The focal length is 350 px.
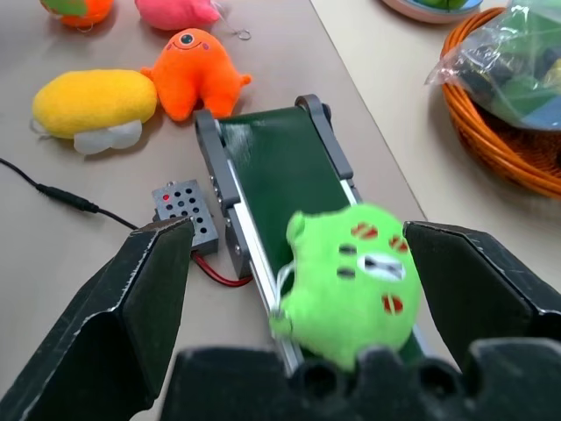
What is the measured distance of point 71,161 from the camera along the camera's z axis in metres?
0.31

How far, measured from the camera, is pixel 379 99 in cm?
42.4

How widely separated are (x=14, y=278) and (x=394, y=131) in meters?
0.40

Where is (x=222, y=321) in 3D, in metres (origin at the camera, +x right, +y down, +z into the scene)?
(-0.044, 0.089, 0.275)

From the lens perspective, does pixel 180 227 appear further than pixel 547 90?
No

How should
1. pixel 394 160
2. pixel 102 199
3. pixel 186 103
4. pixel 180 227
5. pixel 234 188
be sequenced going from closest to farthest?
1. pixel 180 227
2. pixel 234 188
3. pixel 102 199
4. pixel 186 103
5. pixel 394 160

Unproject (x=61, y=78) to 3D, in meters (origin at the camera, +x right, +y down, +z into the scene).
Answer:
(-0.192, -0.117, 0.304)

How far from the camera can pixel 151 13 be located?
37.5cm

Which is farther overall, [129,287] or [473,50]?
[473,50]

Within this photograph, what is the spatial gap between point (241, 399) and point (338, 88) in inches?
16.62

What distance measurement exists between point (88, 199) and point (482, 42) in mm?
409

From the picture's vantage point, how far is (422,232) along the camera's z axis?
0.307 ft

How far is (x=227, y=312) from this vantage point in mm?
279

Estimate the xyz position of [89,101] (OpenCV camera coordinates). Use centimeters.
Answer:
(-16.2, -9.4, 29.7)

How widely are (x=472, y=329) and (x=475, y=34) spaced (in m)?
0.39

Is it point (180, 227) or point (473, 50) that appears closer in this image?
point (180, 227)

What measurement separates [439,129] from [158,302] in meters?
0.43

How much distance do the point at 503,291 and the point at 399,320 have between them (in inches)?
5.64

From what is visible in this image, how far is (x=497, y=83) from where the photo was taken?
1.120 ft

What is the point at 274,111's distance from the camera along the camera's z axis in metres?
0.31

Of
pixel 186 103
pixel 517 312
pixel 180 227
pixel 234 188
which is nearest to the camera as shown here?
pixel 517 312

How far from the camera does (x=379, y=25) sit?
495mm

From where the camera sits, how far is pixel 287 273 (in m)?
0.23
